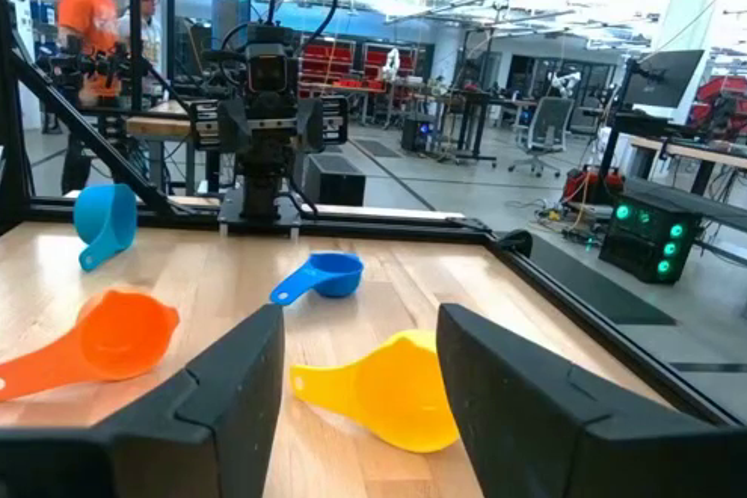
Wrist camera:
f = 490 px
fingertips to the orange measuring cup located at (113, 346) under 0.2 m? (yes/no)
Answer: no
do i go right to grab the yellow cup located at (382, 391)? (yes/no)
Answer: yes
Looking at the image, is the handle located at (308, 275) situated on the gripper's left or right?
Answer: left
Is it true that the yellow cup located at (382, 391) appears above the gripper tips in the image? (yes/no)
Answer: no
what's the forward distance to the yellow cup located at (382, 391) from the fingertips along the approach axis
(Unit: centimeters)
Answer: 19.8
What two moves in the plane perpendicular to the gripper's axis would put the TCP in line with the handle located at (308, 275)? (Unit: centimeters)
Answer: left: 2.2 / down: 16.2
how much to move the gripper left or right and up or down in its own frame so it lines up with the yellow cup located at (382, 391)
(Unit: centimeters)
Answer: right: 3.5 / down: 16.3
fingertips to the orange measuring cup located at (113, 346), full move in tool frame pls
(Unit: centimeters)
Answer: left: 17.5 / down: 15.5 / forward: 24.4
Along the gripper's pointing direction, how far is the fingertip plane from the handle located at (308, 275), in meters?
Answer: 0.404
